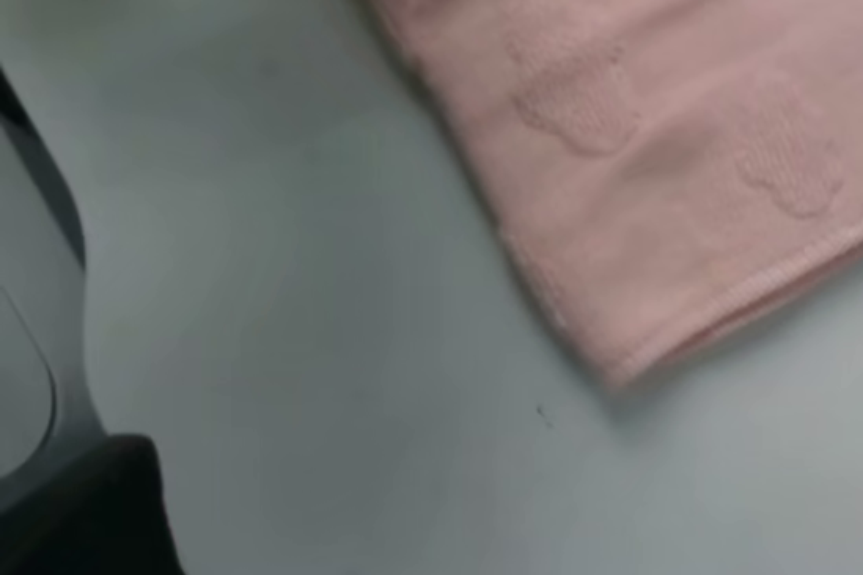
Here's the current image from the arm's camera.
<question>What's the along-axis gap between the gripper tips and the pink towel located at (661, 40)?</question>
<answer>That'd be 5.7 in.</answer>
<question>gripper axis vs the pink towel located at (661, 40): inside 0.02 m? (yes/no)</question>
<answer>no</answer>
